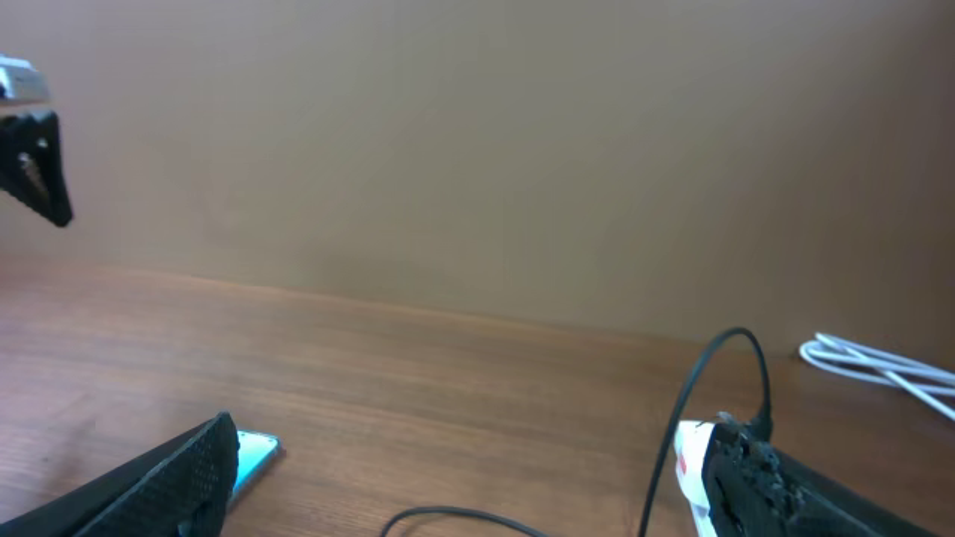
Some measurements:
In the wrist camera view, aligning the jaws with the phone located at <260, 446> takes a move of 6.7 inches to the left and 8.6 inches down.
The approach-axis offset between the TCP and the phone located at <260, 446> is 8.5 inches.
